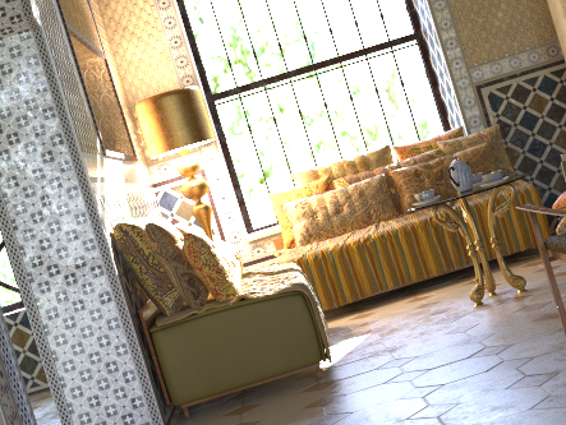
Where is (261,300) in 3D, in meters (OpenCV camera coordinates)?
(-0.16, 0.66, 8.53)

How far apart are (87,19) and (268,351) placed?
454cm

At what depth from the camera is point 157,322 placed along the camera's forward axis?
337 inches

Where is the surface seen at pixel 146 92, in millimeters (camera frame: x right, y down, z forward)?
(-1588, -1395, 13097)

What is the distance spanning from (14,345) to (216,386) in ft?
17.4

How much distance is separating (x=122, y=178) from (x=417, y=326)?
2.99m

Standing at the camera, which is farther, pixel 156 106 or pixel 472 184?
pixel 156 106

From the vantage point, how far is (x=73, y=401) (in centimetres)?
815

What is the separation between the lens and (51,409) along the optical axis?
37.7 feet

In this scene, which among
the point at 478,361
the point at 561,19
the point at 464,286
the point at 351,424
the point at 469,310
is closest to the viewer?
the point at 351,424

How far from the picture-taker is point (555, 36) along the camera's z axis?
43.2ft

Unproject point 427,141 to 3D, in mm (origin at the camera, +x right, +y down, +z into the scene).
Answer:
(1659, -823, 13025)

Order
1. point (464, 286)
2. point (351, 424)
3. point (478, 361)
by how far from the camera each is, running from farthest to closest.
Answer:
1. point (464, 286)
2. point (478, 361)
3. point (351, 424)

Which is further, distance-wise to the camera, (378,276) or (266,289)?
(378,276)

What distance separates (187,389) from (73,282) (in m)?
1.22

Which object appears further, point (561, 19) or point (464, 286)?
point (561, 19)

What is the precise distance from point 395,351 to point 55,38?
362cm

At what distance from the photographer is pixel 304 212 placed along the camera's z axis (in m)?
12.4

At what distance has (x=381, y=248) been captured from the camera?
38.8 ft

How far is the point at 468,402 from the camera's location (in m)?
6.54

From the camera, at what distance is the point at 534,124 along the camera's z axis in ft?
43.2

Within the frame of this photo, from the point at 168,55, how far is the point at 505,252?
14.6ft

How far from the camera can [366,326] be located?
35.0ft
